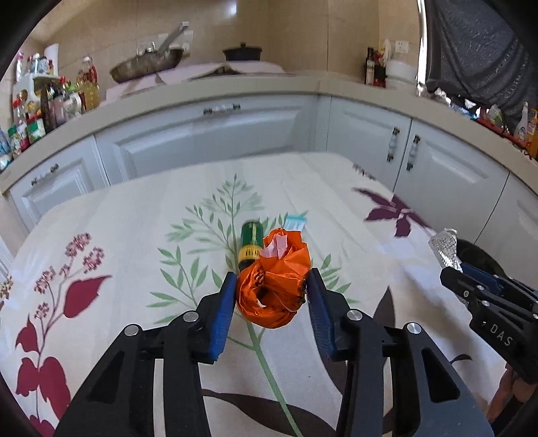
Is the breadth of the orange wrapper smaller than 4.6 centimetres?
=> yes
